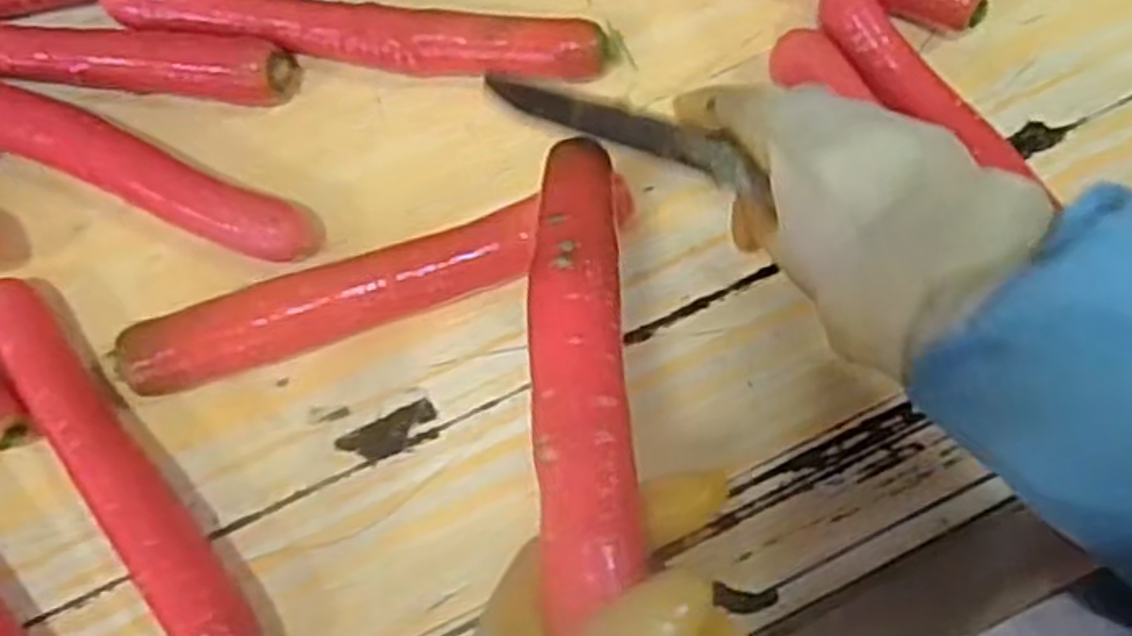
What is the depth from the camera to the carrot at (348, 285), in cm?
50.1
